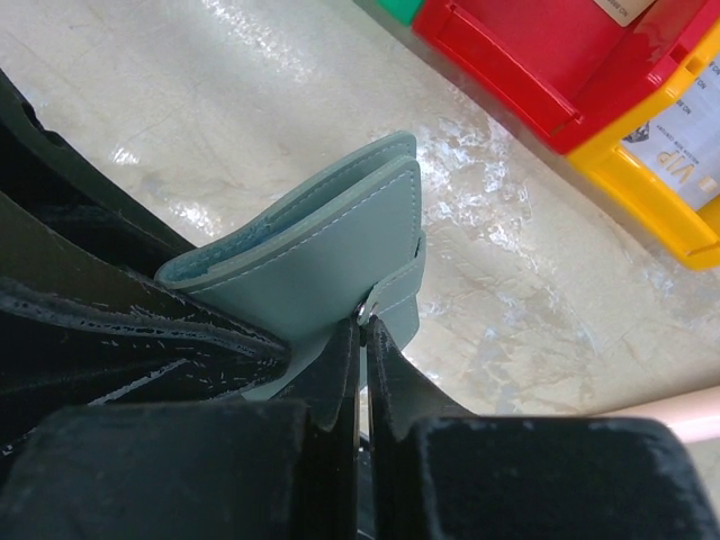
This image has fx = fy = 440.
From the surface at [557, 353], how far is the surface at [189, 84]?
=> 0.320 meters
The surface at [194, 288]: more than 0.23 meters from the lens or not?
=> no
closer one? the surface at [557, 353] / the surface at [449, 29]
=> the surface at [449, 29]
What's the camera depth reading for the surface at [428, 138]?
=> 0.296 meters
